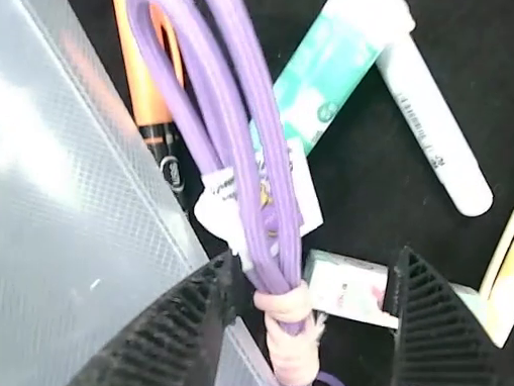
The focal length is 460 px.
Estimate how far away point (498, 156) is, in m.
0.157
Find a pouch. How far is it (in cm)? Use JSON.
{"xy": [41, 233], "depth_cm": 14.4}
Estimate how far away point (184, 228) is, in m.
0.136
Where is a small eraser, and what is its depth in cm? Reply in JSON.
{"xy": [350, 289], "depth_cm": 14.7}
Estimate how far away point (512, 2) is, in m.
0.148
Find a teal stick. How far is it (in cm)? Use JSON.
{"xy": [331, 67], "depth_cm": 13.3}
